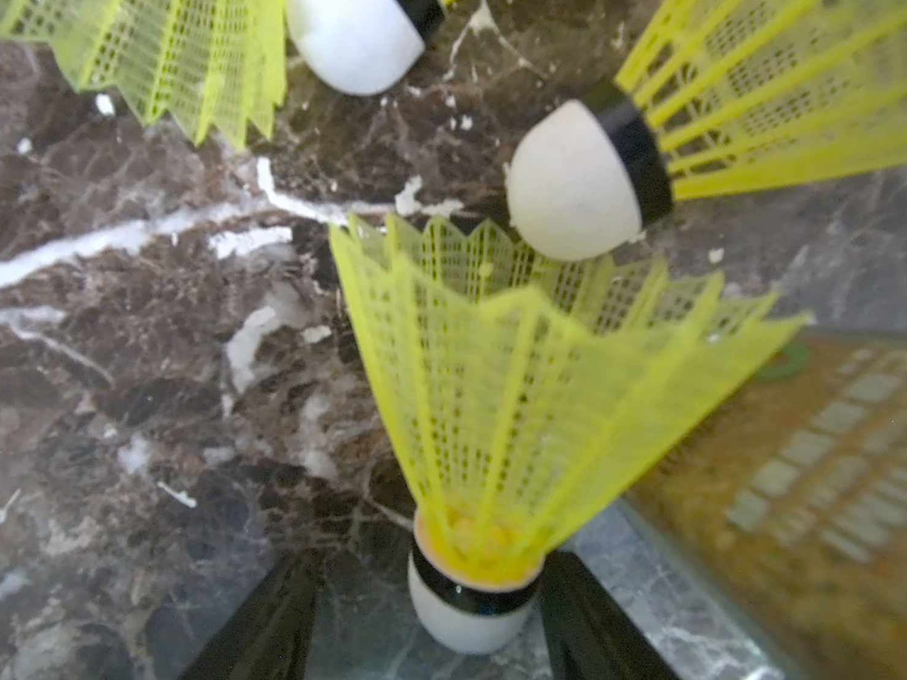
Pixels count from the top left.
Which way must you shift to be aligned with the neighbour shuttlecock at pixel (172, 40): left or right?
left
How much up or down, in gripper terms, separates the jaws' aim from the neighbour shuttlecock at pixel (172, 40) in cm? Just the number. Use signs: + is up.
10.3
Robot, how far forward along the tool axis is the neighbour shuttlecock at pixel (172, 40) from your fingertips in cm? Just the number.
4.5
